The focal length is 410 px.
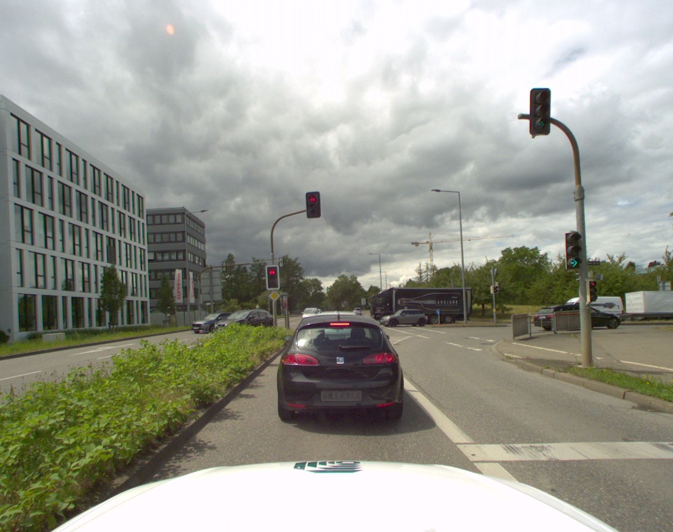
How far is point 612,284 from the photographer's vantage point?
41.7 metres

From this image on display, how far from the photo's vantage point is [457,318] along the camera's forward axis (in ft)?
127

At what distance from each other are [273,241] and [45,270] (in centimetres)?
2669

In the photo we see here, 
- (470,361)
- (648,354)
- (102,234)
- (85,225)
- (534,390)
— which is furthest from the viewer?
(102,234)

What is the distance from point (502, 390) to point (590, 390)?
1.49 meters

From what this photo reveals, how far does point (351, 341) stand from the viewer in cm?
582

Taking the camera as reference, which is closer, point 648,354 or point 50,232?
point 648,354

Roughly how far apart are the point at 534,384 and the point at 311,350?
16.6ft

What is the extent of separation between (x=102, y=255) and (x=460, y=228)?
37124 mm

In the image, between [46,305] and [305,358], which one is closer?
[305,358]

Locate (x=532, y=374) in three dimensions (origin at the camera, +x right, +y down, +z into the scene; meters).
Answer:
(4.35, 2.41, 9.02)

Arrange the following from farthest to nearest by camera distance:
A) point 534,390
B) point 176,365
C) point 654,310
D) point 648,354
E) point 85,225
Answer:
1. point 85,225
2. point 654,310
3. point 648,354
4. point 176,365
5. point 534,390

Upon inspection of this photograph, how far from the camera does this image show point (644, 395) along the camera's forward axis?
246 inches

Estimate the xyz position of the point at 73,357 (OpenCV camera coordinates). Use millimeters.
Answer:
(-9596, 3285, 14112)

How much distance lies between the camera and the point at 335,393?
5131 millimetres

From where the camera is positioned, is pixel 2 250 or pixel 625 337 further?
pixel 2 250

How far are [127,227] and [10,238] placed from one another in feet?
64.8

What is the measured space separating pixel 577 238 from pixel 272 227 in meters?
13.0

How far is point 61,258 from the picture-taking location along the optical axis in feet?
120

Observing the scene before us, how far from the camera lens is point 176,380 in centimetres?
615

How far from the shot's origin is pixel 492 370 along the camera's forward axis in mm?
9703

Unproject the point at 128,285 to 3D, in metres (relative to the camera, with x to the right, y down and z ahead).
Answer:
(-25.79, 2.46, 49.09)

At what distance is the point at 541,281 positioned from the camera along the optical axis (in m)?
52.4
